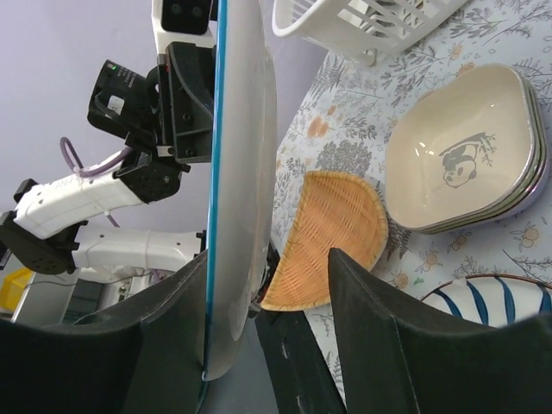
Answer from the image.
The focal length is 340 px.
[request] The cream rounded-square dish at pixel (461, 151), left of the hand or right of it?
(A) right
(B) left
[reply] (A) right
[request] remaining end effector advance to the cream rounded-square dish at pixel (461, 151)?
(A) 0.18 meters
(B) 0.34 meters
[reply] (A) 0.18 meters
